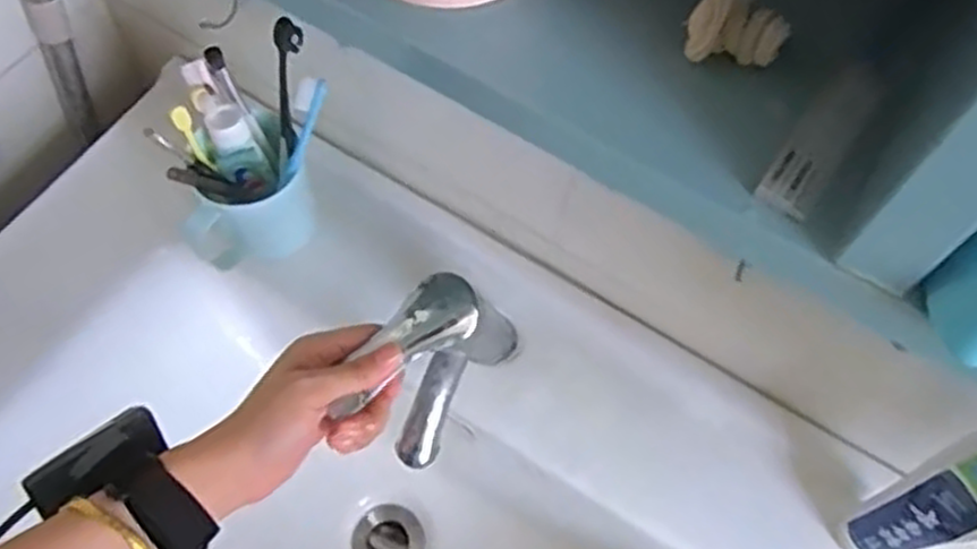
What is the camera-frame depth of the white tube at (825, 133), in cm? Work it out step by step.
Opposite edges: (869, 69), (776, 211)
Actual span parallel to the image plane ≈ 4.5 cm
Span in the image = √((869 − 776)² + (211 − 69)²) = 170 px
Focal length ≈ 860 px
Distance from the camera = focal length × actual span ÷ span in the image = 860 × 4.5 ÷ 170 = 22.8 cm
